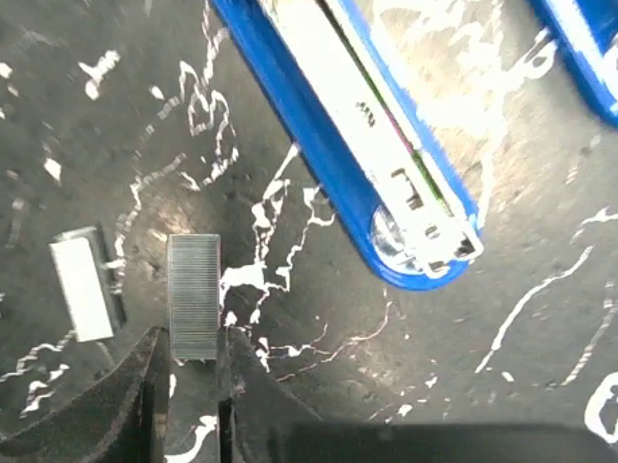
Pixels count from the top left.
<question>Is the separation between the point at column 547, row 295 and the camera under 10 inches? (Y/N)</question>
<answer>Y</answer>
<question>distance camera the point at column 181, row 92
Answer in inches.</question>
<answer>7.2 inches</answer>
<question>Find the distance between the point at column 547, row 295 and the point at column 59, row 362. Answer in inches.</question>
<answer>6.6 inches</answer>
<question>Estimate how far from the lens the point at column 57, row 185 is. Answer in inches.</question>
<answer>7.3 inches</answer>
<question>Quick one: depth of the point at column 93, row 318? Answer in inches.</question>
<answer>7.4 inches</answer>
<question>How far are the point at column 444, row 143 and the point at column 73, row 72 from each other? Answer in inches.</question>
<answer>4.7 inches</answer>
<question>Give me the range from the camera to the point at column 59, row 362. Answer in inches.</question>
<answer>7.8 inches</answer>
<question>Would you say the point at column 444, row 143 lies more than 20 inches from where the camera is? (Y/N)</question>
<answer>N</answer>
